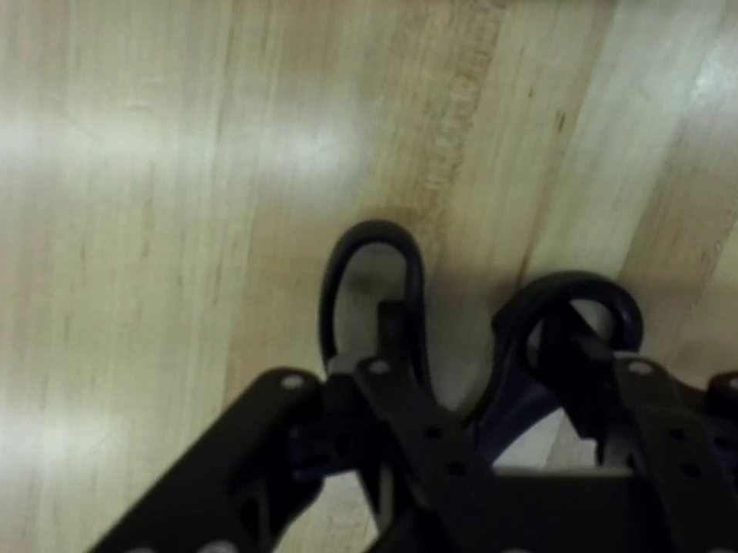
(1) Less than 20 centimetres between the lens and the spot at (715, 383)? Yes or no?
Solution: yes
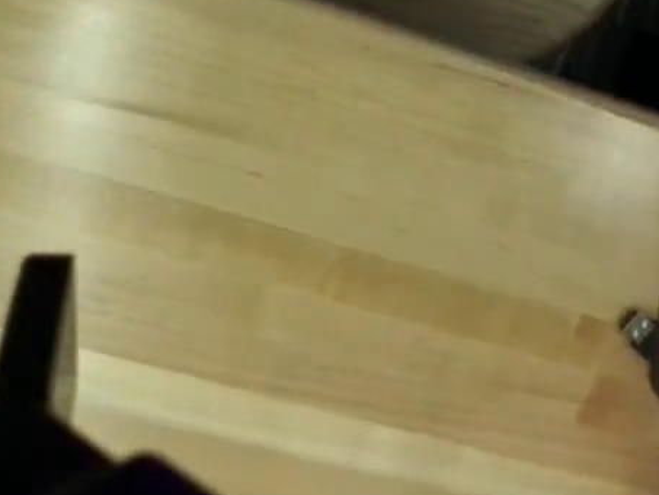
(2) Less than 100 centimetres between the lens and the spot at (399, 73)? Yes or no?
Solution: yes
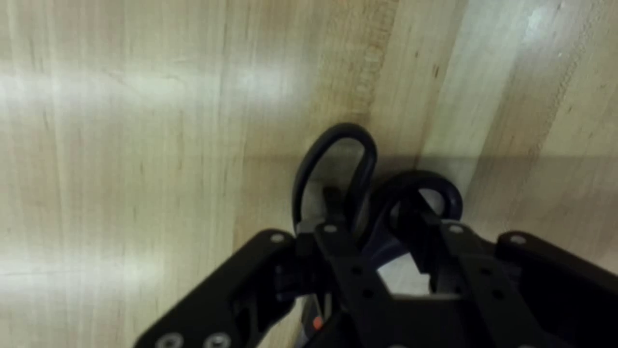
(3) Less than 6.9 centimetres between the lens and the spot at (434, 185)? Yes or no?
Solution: no
